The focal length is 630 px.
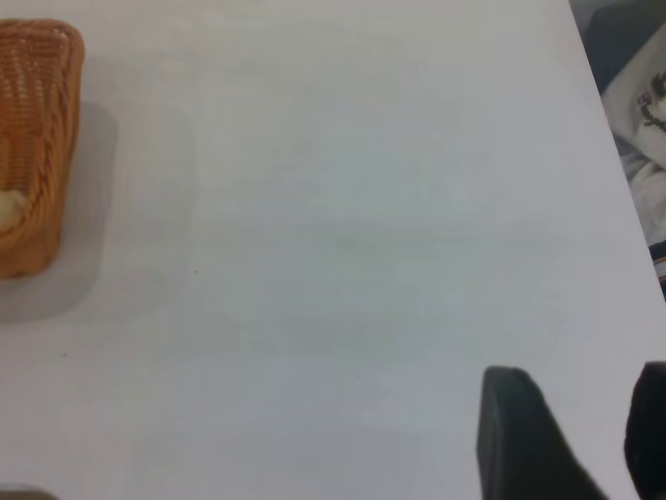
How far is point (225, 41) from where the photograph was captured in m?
0.596

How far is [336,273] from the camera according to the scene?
1.559 feet

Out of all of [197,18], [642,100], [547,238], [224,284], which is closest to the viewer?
[224,284]

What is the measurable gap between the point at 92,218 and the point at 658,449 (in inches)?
17.51

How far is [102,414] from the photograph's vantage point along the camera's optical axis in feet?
1.345

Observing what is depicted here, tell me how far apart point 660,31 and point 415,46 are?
0.299m

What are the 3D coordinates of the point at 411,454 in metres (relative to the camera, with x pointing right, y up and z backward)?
(0.054, -0.129, -0.410)

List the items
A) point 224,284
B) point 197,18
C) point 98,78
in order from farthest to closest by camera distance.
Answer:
point 197,18, point 98,78, point 224,284

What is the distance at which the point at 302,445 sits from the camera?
0.408 meters

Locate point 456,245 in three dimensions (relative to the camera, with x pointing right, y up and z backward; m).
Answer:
(0.101, 0.008, -0.496)

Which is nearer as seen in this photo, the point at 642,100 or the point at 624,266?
the point at 624,266

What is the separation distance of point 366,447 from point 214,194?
0.228 meters

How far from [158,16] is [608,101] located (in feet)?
1.681

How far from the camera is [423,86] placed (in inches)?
22.94

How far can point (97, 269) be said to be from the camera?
464 millimetres

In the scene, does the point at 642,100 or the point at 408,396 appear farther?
the point at 642,100

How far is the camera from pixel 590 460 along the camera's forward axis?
417 millimetres

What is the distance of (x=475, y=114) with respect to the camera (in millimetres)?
569

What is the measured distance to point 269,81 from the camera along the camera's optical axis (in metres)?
0.573

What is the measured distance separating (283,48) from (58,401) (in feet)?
1.204

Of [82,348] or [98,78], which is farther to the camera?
[98,78]

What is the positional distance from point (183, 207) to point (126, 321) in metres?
0.102

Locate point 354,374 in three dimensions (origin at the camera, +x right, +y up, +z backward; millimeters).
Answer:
(18, -82, -435)
